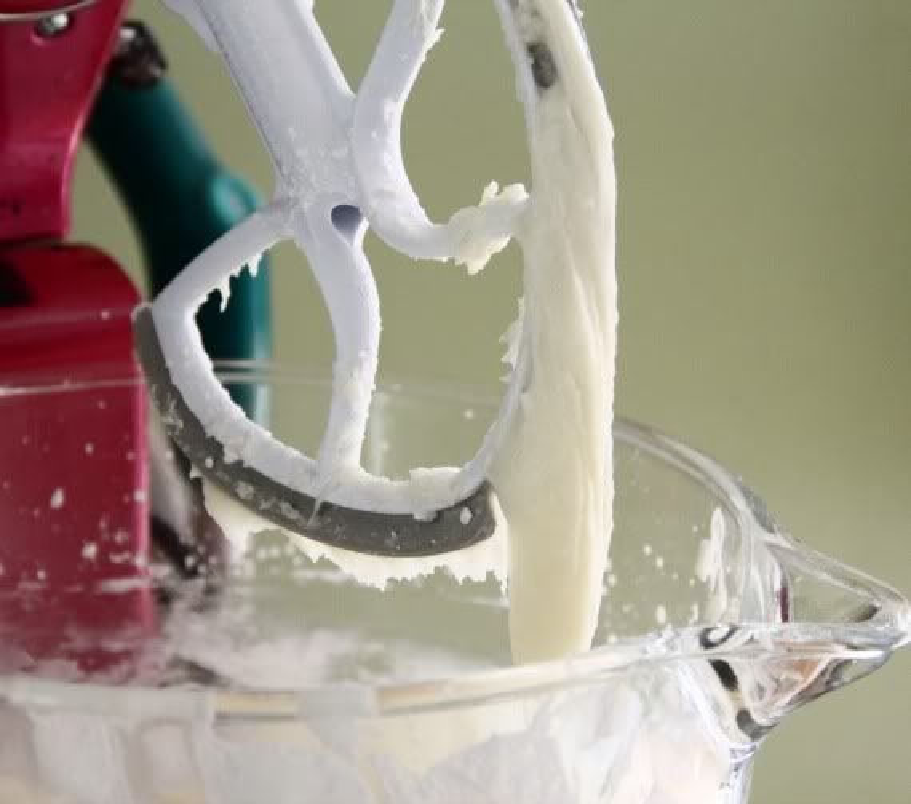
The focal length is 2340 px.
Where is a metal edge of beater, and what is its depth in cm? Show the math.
Location: (293, 501)
Edge pixels: (152, 402), (462, 549)
Size in the image = √((462 - 152)² + (549 - 402)²) = 343 px
Actual size ≈ 9.0 cm
Distance from the camera = focal length × actual size / size in the image = 2340 × 9.0 / 343 = 61.4 cm
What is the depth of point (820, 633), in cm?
56.0
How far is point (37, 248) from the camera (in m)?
0.689
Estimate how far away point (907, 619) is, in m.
0.577
